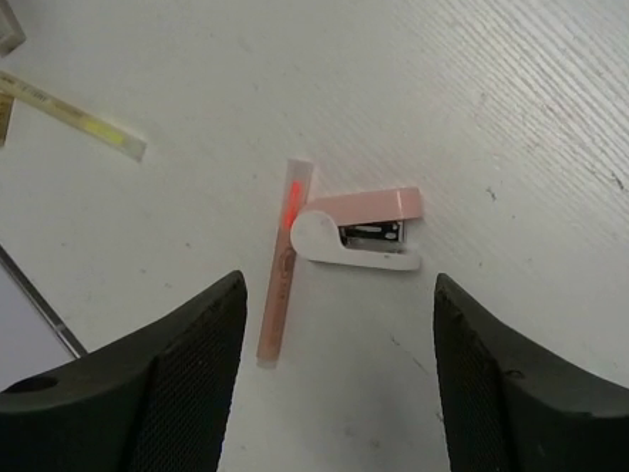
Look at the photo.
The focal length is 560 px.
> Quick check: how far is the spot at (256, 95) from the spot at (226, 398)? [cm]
Around 22.2 cm.
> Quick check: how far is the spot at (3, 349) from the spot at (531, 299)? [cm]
Around 33.8 cm.
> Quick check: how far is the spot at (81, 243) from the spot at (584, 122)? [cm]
Around 30.3 cm.
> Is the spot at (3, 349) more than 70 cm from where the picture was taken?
No.
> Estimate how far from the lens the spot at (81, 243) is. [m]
Around 0.364 m.
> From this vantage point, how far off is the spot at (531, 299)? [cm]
Around 27.7 cm.
